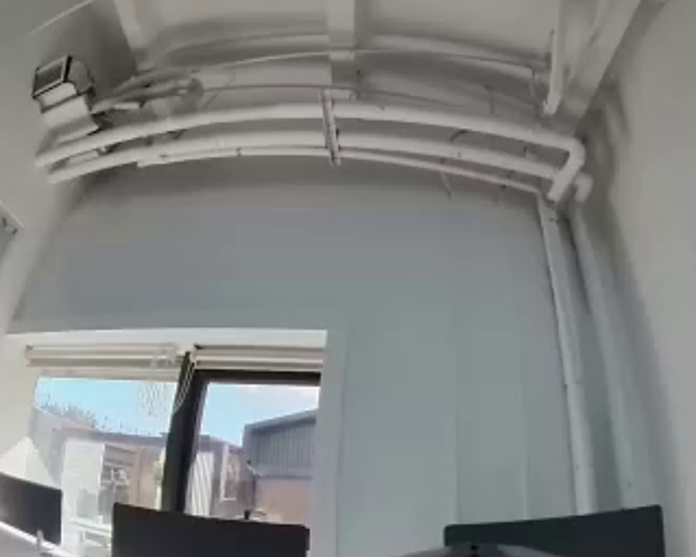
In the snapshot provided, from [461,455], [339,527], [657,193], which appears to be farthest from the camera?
[657,193]

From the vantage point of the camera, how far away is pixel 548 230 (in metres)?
1.657

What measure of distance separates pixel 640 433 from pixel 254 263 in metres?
2.088

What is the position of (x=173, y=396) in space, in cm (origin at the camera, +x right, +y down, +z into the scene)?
(-91.4, 52.9, 164.9)

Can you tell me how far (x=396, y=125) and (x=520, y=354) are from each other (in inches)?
57.08

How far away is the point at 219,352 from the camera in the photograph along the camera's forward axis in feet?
5.521

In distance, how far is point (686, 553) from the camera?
1.701 ft

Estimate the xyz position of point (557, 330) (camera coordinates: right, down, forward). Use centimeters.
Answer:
(98.8, 20.9, 135.7)

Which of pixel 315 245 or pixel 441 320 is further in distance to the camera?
pixel 315 245

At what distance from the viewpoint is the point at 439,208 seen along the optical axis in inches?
74.21

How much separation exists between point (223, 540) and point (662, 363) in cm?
196.1

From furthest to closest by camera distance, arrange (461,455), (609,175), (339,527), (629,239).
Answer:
(609,175) → (629,239) → (461,455) → (339,527)

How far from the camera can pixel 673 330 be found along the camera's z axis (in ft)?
3.299

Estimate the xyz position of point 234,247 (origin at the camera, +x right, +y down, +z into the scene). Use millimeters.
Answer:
(-587, -169, 1852)

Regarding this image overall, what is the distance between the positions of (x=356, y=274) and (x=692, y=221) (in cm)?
161.9

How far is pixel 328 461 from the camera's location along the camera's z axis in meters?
1.138

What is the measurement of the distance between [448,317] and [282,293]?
30.58 inches

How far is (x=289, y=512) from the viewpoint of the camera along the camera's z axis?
129.2cm

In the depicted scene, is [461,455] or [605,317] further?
[605,317]

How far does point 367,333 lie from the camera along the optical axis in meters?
1.459

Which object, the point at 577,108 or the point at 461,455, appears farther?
the point at 577,108

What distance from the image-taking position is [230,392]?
1682 mm

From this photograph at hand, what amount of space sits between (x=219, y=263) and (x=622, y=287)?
2193 millimetres
